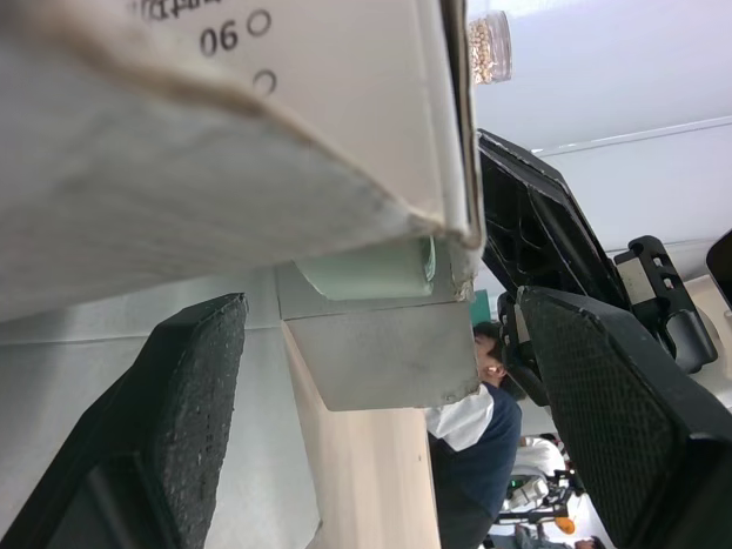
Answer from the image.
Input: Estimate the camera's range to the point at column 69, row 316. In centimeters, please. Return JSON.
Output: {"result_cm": 9.5}
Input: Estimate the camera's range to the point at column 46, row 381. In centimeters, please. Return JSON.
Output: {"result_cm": 8.7}
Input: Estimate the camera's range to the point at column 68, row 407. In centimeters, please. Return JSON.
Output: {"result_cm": 9.1}
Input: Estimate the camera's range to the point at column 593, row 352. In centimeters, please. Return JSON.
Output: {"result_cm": 7.3}
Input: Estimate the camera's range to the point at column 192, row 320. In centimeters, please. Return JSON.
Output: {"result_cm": 8.0}
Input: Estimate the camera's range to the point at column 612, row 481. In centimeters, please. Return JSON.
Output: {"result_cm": 6.8}
